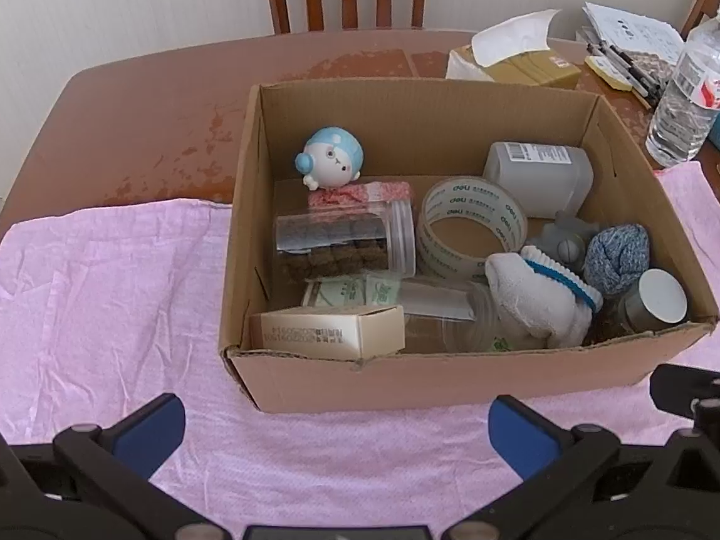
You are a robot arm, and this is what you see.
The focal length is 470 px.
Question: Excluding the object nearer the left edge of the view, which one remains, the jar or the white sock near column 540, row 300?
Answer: The white sock.

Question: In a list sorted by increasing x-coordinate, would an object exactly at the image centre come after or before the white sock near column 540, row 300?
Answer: Before.

